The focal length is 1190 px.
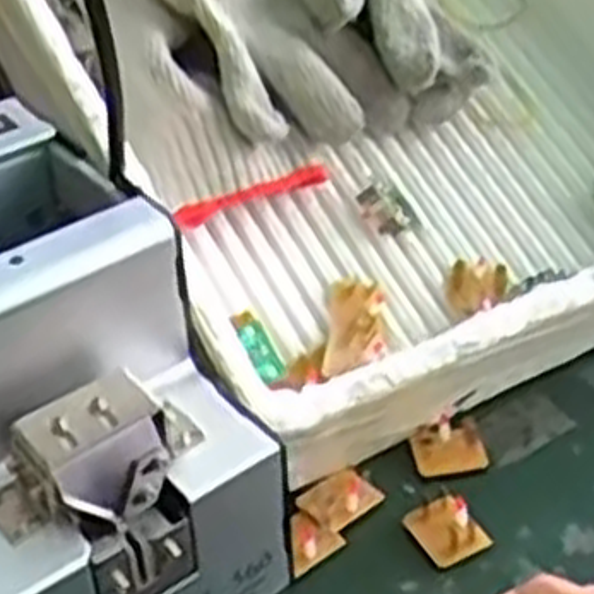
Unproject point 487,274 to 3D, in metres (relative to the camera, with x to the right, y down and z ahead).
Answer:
(0.088, -0.010, 0.552)

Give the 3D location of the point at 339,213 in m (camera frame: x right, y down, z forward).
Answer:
(0.021, -0.040, 0.572)

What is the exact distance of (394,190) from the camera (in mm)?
586

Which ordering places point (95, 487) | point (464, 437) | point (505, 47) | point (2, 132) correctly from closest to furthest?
point (95, 487) → point (2, 132) → point (464, 437) → point (505, 47)

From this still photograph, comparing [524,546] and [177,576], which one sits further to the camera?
[524,546]

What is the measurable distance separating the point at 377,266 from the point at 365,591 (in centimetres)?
15.7

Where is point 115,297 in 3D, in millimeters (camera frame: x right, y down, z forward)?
(-67, 0, 444)

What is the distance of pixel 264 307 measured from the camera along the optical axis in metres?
0.542

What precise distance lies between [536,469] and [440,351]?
85 millimetres

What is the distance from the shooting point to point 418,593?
46.4cm

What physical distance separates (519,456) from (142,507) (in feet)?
0.611

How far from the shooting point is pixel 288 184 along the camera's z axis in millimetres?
558

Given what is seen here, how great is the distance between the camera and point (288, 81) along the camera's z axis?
56.4cm

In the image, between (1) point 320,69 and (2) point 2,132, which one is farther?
(1) point 320,69

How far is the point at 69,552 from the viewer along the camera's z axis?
0.389m

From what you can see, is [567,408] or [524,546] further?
[567,408]

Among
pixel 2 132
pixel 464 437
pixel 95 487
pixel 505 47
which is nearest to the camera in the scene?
pixel 95 487

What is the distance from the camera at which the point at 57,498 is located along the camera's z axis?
0.391m

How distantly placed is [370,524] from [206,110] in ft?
0.647

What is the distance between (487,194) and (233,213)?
0.129 m

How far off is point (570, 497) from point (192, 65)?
26.2 cm

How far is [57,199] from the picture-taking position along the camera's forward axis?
0.484m

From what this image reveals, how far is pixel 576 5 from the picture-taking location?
26.32 inches
